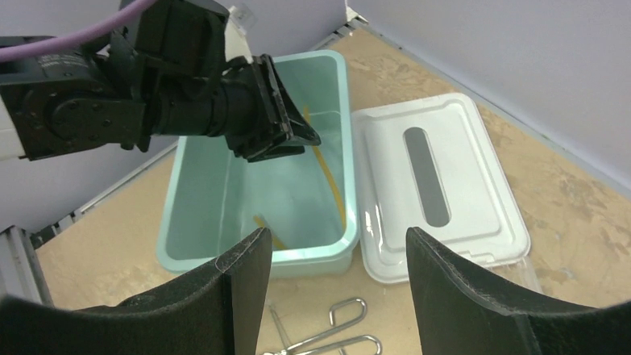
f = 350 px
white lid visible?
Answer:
Yep.
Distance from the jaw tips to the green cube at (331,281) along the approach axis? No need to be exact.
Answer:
No green cube visible.
